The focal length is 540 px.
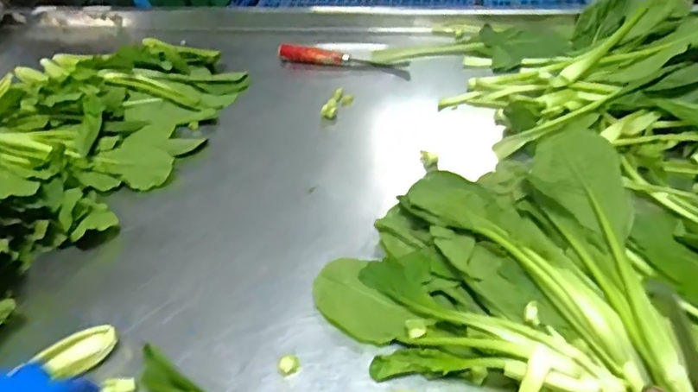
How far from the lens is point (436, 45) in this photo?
91.9 cm

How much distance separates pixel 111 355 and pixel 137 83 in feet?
1.589

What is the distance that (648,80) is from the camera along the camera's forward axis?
0.702 metres

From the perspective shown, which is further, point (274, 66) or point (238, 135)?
point (274, 66)

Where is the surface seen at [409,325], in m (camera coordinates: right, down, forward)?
(0.062, 0.134, 0.555)

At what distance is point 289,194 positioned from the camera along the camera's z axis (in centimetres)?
72.9

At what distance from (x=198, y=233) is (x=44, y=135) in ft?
1.169

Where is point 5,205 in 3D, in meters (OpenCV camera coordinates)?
(-0.437, 0.012, 0.683)

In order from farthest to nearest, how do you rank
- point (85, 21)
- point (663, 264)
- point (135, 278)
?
point (85, 21), point (135, 278), point (663, 264)

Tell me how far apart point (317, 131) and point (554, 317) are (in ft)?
1.432

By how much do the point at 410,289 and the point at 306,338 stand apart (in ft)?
0.416

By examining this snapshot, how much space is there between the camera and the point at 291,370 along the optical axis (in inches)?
22.01

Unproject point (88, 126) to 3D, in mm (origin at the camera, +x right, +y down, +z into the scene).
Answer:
(-401, -107, 826)

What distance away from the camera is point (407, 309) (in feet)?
1.909

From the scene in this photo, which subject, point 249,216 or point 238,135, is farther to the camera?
point 238,135

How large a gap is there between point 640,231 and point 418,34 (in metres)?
0.510

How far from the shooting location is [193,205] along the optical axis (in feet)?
2.378

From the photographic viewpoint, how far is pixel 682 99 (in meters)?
0.689

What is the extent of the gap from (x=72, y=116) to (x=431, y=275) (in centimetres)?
65.4

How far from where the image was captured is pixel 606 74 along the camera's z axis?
29.83 inches

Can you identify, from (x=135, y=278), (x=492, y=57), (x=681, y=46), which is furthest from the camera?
(x=492, y=57)

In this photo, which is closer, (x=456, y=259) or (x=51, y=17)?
(x=456, y=259)

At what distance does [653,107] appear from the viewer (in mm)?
697
